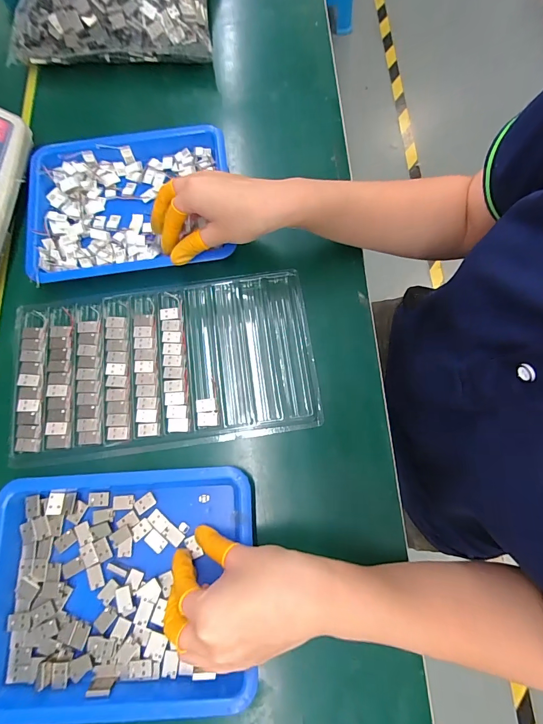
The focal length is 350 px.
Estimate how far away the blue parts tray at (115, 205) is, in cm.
38.3
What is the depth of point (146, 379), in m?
0.343
